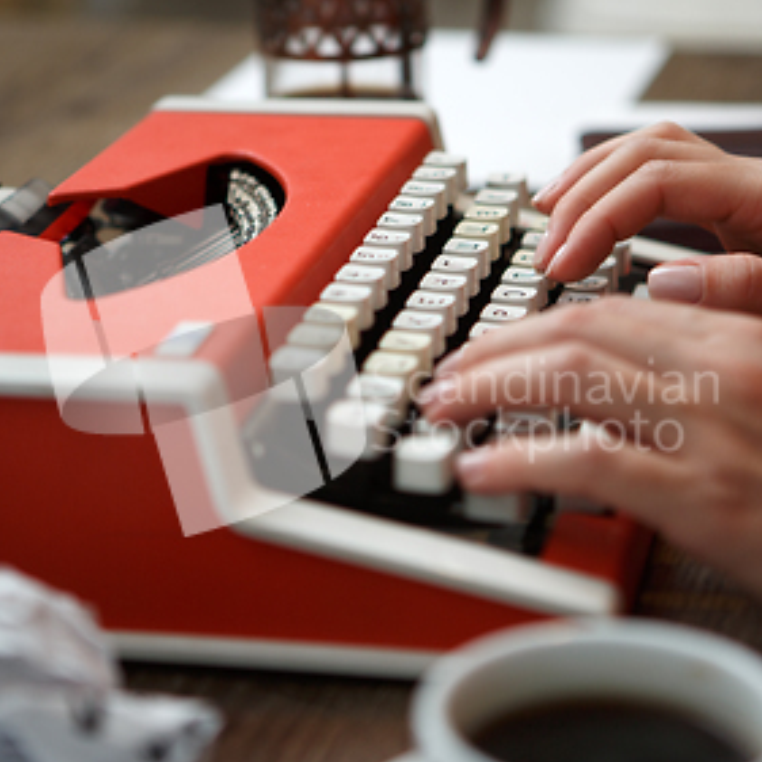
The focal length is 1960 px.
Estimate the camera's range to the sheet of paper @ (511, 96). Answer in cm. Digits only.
97.2

